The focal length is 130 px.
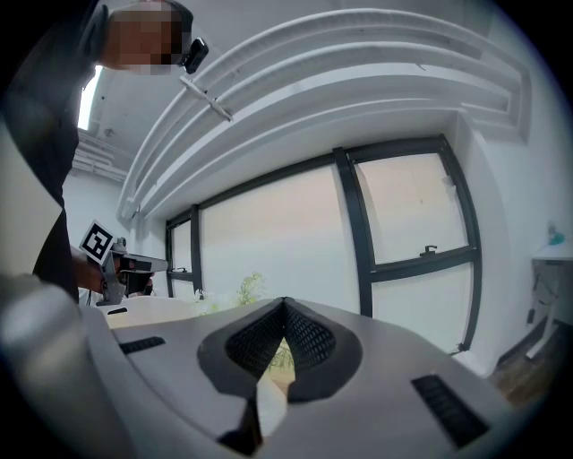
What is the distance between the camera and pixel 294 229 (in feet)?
3.285

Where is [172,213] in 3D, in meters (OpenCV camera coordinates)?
(-1.590, -0.265, 1.561)

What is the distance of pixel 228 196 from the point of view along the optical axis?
4.180 feet

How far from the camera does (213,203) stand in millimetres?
1354

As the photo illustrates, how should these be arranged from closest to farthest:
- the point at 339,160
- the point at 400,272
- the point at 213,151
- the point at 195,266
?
the point at 400,272 < the point at 339,160 < the point at 213,151 < the point at 195,266

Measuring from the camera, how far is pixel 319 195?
95.3 centimetres

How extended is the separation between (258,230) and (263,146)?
64.3 centimetres

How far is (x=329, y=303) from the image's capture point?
85.1cm

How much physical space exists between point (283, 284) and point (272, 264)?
173 millimetres

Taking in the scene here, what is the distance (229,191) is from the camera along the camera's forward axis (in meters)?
1.242

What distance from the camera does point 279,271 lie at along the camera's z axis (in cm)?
101.5

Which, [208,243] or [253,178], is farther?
[208,243]

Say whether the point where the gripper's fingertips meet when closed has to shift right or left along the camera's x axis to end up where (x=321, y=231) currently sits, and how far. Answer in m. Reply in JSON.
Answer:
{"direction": "right", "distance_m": 0.252}

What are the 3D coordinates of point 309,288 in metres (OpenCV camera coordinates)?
(0.162, 0.393, 0.917)

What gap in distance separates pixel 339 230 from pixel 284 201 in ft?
1.567

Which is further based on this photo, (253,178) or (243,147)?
(253,178)

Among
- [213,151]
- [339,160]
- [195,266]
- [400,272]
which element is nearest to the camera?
[400,272]

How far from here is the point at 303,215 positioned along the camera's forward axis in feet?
3.232

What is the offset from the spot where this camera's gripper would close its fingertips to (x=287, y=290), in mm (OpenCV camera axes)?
(18, 377, 870)

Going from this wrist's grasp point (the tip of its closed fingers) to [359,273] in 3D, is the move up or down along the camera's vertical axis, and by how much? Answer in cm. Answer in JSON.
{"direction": "down", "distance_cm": 19.5}

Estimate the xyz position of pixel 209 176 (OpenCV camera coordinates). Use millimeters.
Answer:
(-637, -467, 985)

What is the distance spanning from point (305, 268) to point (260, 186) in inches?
31.04

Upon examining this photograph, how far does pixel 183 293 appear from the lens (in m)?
1.495

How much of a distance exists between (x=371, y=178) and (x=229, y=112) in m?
1.008

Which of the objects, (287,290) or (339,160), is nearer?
(339,160)

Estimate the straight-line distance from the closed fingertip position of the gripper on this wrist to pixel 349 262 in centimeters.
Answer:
85.0

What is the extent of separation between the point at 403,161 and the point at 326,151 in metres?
0.552
